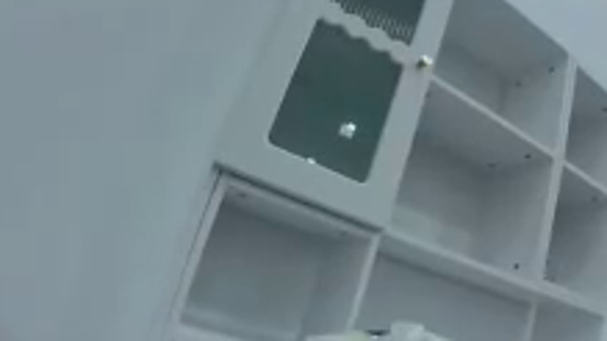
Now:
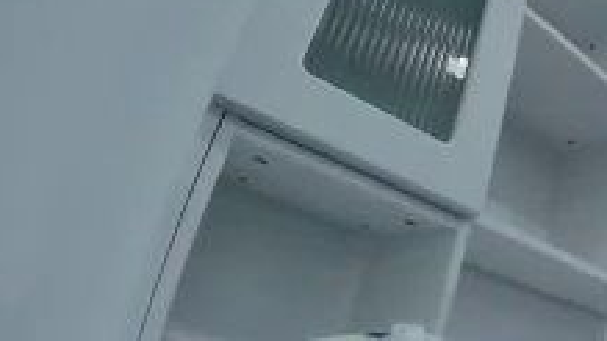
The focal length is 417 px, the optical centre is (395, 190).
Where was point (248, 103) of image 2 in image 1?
[235, 165]
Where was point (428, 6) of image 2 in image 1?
[356, 86]
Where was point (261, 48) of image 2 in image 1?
[242, 125]
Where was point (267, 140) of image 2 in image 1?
[247, 186]
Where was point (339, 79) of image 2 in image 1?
[292, 146]
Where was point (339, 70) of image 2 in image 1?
[292, 140]
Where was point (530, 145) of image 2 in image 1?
[460, 168]
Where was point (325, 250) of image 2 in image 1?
[293, 251]
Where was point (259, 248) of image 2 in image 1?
[245, 249]
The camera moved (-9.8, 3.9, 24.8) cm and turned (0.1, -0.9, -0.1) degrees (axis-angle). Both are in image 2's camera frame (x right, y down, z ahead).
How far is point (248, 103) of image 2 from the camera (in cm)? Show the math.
Same point in image 1: (235, 165)
Lens distortion: small
Without the rotation = (235, 165) rotated by (-0.1, 0.9, 0.1) degrees = (243, 166)
Parallax in y = 166 − 103 = 63 px
Pixels from centre = 166 − 190 = -24 px
Depth = (focal length × move down − pixels from centre × move ahead) / parallax = (417 × 3.9 − (-24) × 24.8) / 63 = (1626.3 − (-595.2)) / 63 = 2221.5 / 63 = 35.3 cm
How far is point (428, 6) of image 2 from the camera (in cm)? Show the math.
Same point in image 1: (356, 86)
Lens distortion: too large to triangulate
Estimated depth ≈ 46.0 cm
